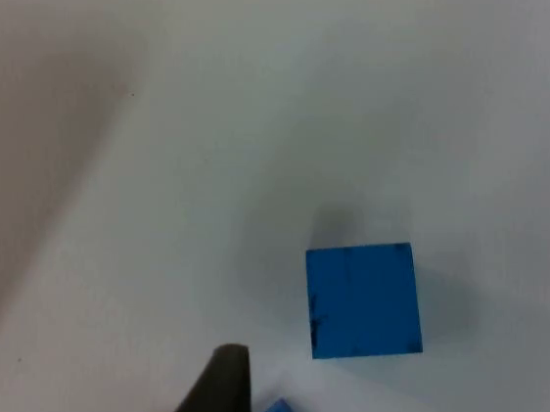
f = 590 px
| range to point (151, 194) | 12.8 inches |
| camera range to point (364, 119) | 12.9 inches |
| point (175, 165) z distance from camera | 12.9 inches |
